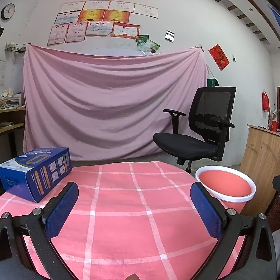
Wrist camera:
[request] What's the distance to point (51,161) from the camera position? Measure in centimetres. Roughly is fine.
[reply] 26
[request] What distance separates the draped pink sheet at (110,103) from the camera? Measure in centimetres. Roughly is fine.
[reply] 109
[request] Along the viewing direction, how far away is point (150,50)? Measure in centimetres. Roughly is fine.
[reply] 111
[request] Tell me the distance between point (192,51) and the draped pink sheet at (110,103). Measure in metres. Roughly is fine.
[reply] 1.12
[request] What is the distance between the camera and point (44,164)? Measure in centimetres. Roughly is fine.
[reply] 24
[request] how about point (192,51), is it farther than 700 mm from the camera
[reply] Yes
